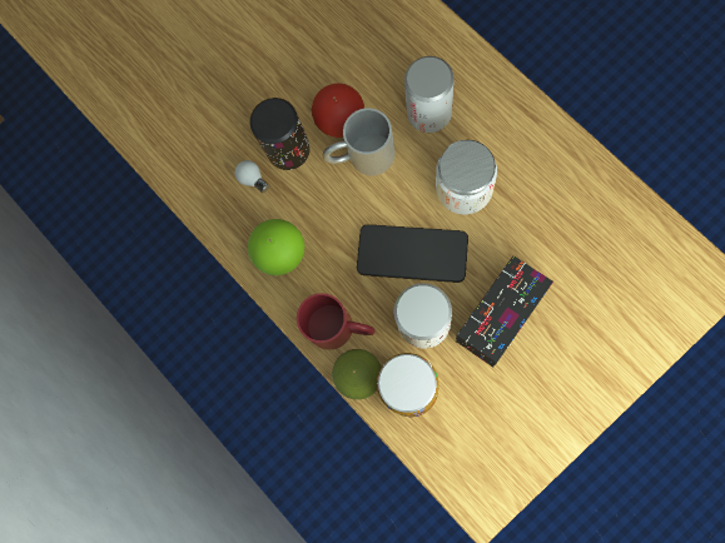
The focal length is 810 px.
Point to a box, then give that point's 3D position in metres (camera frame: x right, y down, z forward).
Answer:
(503,310), at (0.184, 0.051, 1.065)

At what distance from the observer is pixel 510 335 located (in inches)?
41.65

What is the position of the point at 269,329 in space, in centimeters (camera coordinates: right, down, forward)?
(-23.5, 14.8, 205.3)

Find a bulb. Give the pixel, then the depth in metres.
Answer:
[251,175], 1.178 metres

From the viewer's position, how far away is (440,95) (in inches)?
42.59

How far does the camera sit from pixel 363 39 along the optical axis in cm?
123.9

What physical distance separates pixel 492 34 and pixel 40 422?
5.047ft

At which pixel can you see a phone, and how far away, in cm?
(412,253), 115.9 cm

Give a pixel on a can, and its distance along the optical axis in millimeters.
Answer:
(428,94), 1083 millimeters

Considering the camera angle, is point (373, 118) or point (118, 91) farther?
point (118, 91)

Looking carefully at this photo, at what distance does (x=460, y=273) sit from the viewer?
1.147 m

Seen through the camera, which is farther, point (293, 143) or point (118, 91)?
point (118, 91)

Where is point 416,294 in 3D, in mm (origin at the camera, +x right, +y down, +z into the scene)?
(69, 30, 1044)

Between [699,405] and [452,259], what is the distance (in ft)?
3.517

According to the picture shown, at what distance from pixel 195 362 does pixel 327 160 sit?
104.8 centimetres

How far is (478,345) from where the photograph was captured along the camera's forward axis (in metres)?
1.059

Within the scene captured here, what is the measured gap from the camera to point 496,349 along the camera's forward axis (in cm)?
105.6

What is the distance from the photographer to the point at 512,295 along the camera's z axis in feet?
3.503

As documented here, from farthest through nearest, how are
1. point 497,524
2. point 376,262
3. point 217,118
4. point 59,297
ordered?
point 59,297, point 217,118, point 376,262, point 497,524

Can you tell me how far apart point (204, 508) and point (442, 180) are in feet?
2.603

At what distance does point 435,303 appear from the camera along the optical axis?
103.9 centimetres
